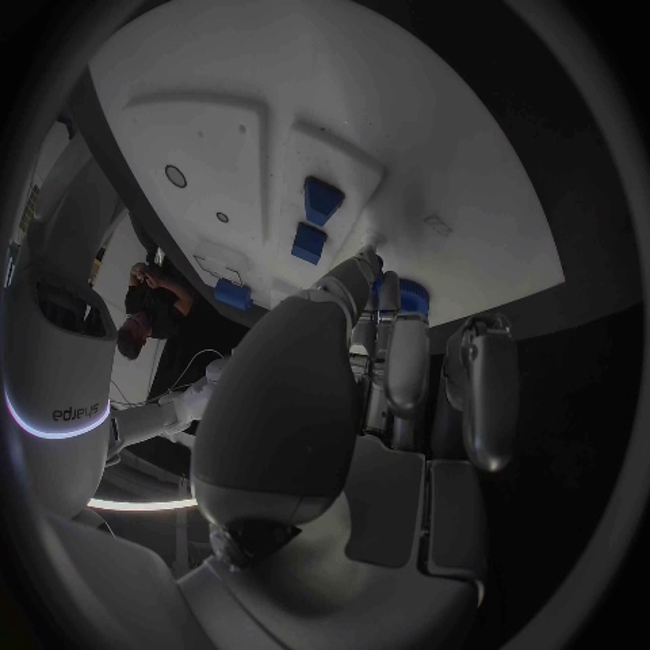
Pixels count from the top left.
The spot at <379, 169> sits 7 centimeters from the camera.
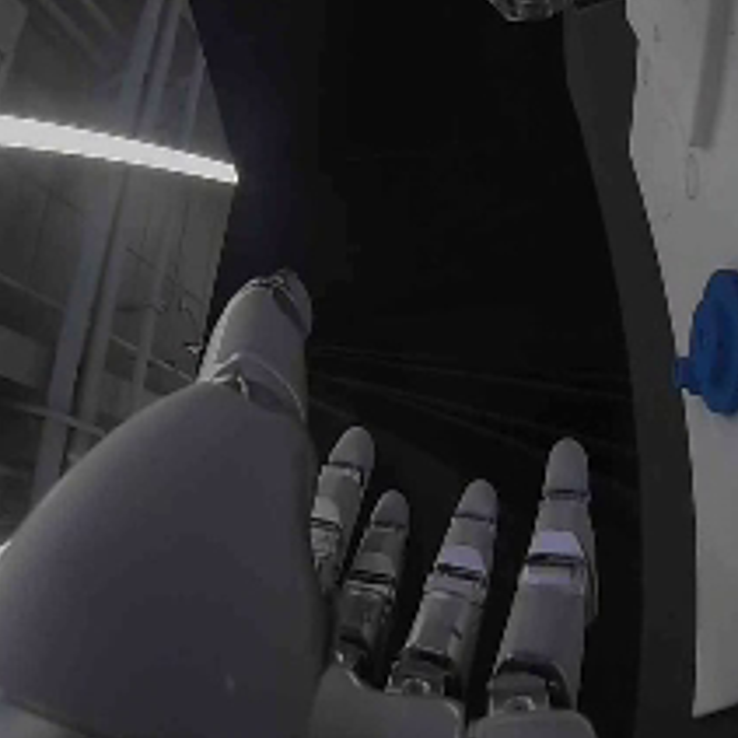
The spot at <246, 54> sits 144 centimeters from the camera.
